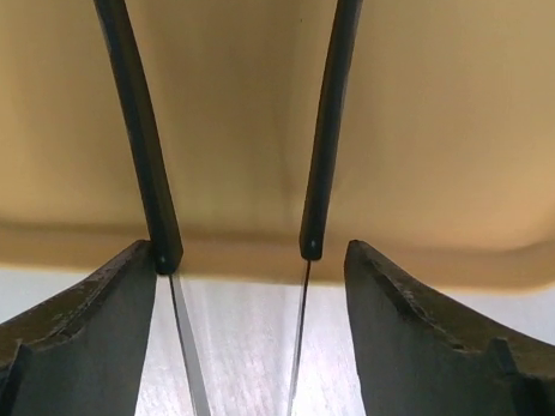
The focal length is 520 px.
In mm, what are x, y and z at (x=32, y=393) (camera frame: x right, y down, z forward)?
(-31, 24, 65)

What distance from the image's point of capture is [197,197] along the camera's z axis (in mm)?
165

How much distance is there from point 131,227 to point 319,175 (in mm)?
62

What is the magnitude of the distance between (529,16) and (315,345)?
126 mm

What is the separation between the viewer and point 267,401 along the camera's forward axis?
18.3 cm

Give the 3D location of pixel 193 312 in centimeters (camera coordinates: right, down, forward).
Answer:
(-2.8, 3.5, 17.4)

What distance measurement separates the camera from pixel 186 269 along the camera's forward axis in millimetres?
164

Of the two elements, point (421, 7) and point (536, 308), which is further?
point (536, 308)

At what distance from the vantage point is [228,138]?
162 millimetres

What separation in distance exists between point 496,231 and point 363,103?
6.1 centimetres

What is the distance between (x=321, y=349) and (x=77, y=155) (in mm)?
104

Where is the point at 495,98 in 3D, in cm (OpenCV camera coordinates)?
(6.9, -3.4, 16.4)

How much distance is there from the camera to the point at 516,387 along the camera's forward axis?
0.056 metres

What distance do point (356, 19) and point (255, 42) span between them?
0.031 meters

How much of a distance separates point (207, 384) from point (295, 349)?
0.107ft

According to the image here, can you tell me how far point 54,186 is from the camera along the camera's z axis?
0.161m

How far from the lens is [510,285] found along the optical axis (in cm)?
17.1

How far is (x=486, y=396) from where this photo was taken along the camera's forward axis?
0.206 ft

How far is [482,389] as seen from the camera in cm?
6.4
